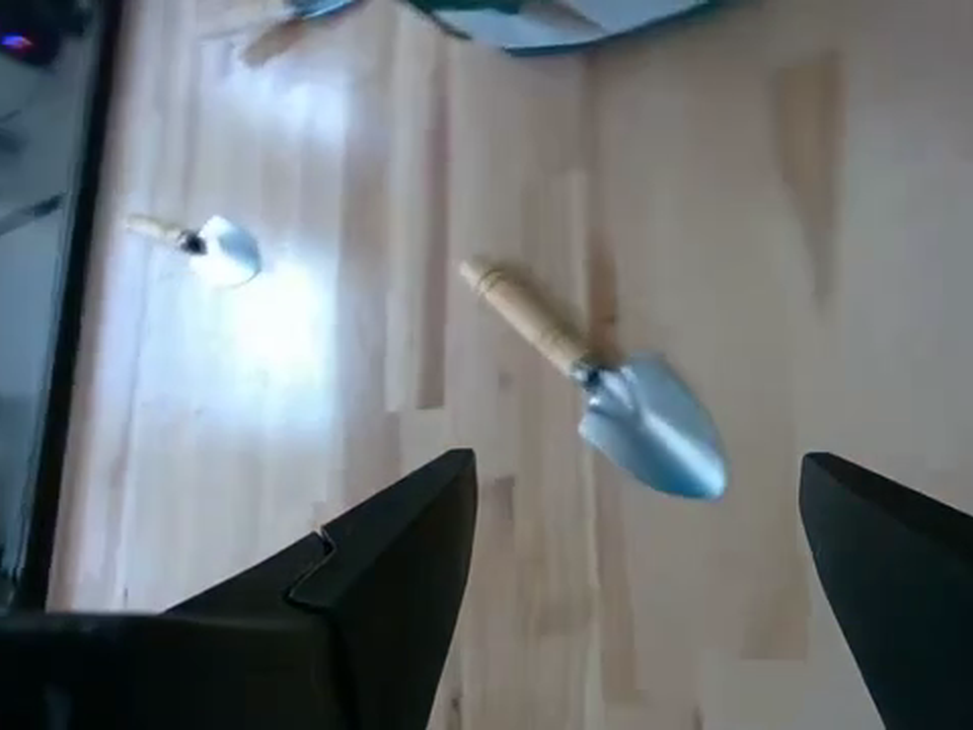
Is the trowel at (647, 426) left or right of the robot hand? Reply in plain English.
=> Pretty sure it's right.
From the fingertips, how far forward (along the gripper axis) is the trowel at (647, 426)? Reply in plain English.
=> Approx. 0.166 m.
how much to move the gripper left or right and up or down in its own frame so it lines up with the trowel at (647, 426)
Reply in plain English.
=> Go 0.021 m to the right and 0.066 m down.
